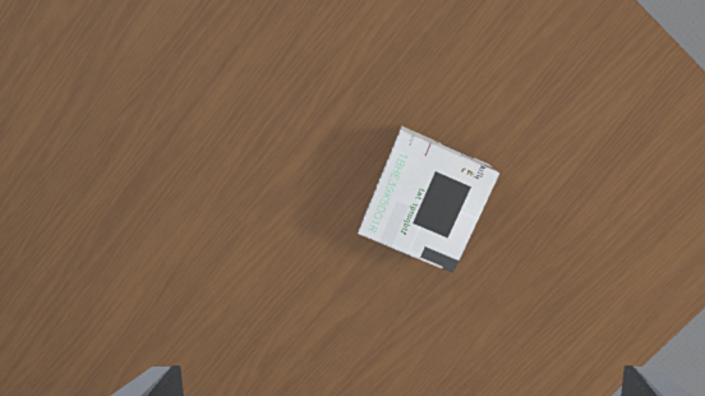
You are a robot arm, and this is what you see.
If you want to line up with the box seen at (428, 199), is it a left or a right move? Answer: Relative to my fingers, the box seen at (428, 199) is on my right.
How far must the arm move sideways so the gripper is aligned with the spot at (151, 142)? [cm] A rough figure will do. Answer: Taken left-right from the claw, the spot at (151, 142) is located 18 cm to the left.
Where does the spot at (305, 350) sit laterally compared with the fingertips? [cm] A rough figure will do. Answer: Compared with the fingertips, the spot at (305, 350) sits off to the side by 7 cm to the left.
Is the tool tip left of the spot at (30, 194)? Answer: No.
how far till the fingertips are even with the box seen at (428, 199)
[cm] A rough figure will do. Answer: The gripper's remaining advance to be level with the box seen at (428, 199) is 26 cm.
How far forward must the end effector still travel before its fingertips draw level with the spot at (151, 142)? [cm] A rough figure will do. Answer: The axial distance from the jaws to the spot at (151, 142) is 32 cm.
